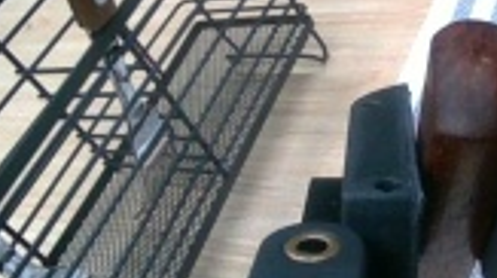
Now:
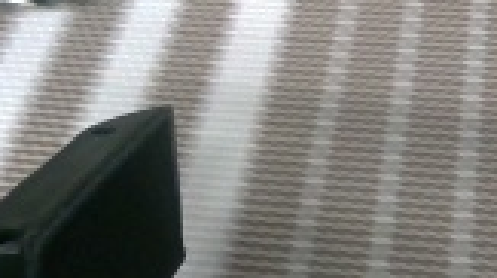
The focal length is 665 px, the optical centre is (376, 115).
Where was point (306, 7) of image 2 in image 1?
out of view
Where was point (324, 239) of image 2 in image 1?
out of view
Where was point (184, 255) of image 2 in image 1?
out of view
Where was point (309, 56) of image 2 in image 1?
out of view
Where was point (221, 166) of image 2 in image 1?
out of view
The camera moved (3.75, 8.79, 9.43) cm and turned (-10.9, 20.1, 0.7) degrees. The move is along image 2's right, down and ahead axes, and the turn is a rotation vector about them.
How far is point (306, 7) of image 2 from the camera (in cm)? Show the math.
In image 1: out of view, so can't triangulate
Estimated depth ≈ 13.4 cm
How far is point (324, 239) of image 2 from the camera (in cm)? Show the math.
In image 1: out of view, so can't triangulate
Estimated depth ≈ 10.9 cm
